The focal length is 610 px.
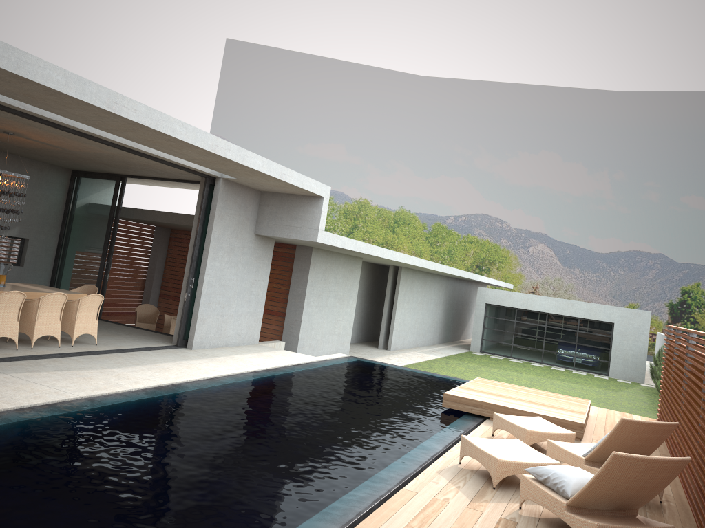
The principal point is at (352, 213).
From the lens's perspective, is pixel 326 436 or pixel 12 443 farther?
pixel 326 436

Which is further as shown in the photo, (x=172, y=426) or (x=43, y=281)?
(x=43, y=281)

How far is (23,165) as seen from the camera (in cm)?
1312

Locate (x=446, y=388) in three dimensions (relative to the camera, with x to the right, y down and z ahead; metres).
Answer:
(1.72, 3.23, 11.16)

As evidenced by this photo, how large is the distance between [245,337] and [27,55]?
26.4ft

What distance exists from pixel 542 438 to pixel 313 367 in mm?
5059

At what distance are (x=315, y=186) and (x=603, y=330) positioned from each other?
17.3m

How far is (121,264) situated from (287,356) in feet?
22.2

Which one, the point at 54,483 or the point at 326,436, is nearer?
the point at 54,483

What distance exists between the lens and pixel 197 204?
11.7 m

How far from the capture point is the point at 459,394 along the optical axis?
9302 mm

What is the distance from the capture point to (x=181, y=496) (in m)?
4.53

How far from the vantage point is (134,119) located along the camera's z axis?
745 cm

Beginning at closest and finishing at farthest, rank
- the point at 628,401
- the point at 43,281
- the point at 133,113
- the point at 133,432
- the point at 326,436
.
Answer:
the point at 133,432 < the point at 326,436 < the point at 133,113 < the point at 43,281 < the point at 628,401

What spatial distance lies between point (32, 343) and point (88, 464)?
16.0 feet

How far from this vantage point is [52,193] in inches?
545

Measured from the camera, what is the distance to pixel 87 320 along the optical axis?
9956mm

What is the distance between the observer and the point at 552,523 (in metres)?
5.08

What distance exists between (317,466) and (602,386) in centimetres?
1743

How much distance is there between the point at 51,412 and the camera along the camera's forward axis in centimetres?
615

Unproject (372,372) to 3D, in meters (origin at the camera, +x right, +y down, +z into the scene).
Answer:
(0.38, 3.09, 11.80)

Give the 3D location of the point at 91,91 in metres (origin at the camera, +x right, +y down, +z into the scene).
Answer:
(-2.93, -1.36, 6.83)

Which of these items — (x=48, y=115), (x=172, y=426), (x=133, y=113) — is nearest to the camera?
(x=172, y=426)
